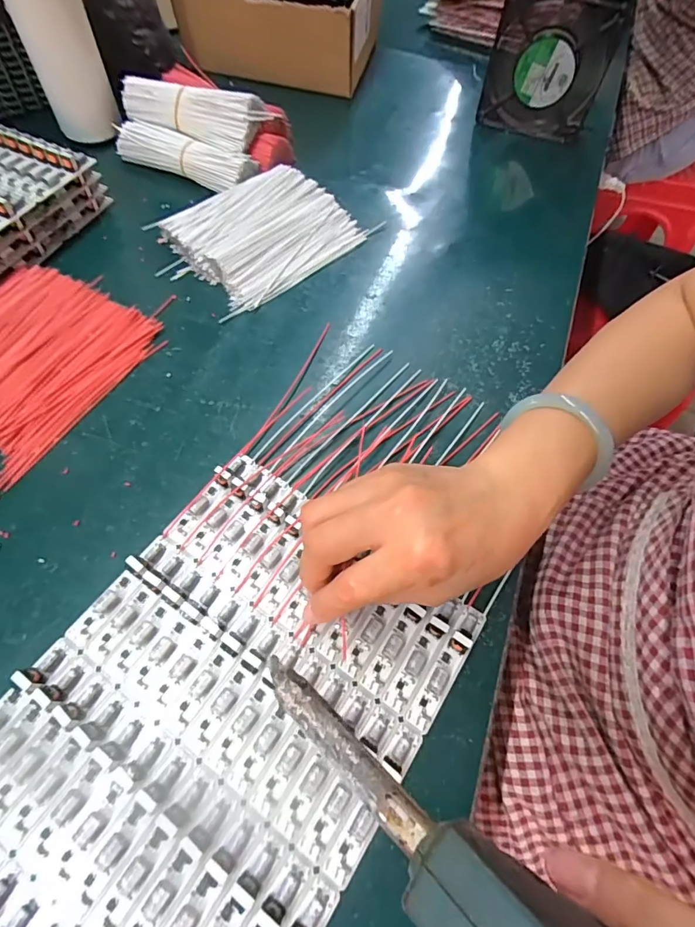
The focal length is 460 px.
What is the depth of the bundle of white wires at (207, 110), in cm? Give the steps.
Edge pixels: (121, 96), (274, 117)
Real size ≈ 15.3 cm
Apparent size = sqrt((274 - 121)^2 + (117 - 96)^2) = 154 px
Distance = focal length * real size / apparent size = 460 * 15.3 / 154 = 45.7 cm
